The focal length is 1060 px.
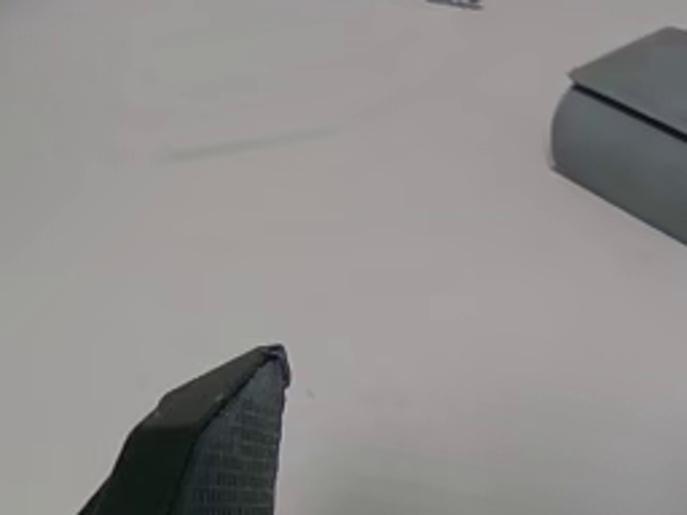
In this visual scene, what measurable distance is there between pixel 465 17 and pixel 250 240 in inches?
4.94

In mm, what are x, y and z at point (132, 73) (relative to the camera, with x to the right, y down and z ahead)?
(-65, -58, 354)

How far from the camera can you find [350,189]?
0.293 meters

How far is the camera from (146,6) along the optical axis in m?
0.388

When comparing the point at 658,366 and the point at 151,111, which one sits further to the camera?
the point at 151,111

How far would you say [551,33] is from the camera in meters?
0.343

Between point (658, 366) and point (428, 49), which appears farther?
point (428, 49)

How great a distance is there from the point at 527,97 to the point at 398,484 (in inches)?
5.74

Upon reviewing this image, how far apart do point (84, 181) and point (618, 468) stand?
0.175m

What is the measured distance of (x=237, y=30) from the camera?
0.367 metres

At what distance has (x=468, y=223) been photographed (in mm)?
275

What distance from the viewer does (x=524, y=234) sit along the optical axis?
0.880 ft

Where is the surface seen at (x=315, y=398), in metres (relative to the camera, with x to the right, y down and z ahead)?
(-0.006, 0.031, 0.236)

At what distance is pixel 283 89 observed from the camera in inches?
13.19

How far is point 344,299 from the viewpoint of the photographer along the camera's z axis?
259mm

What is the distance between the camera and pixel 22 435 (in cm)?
23.8

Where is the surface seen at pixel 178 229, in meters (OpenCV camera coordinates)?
(-0.042, -0.007, 0.288)

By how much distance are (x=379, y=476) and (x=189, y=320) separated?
0.068 m

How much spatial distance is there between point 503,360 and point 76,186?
0.451 ft

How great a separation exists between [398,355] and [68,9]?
0.707 feet
